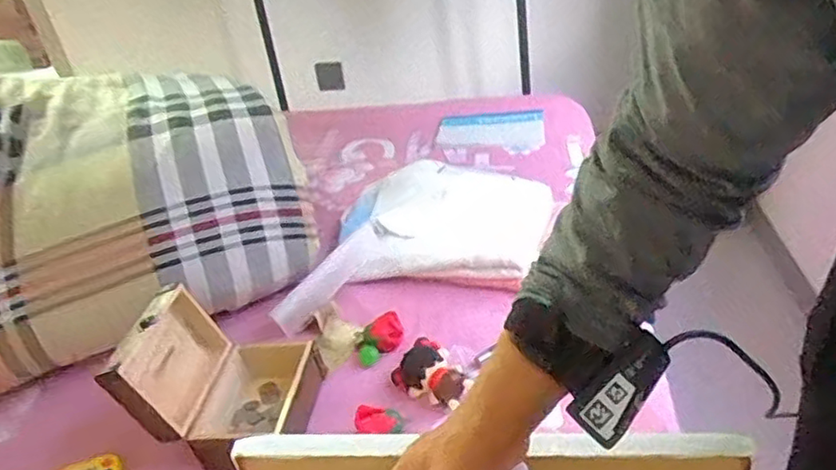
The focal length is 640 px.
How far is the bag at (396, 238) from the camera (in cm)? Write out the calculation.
Endpoints: (273, 308), (538, 253)
Actual size: about 39.8 cm
Apparent size = sqrt((538 - 273)^2 + (308 - 253)^2) = 271 px
Distance from the camera = focal length * actual size / apparent size = 640 * 39.8 / 271 = 94.0 cm
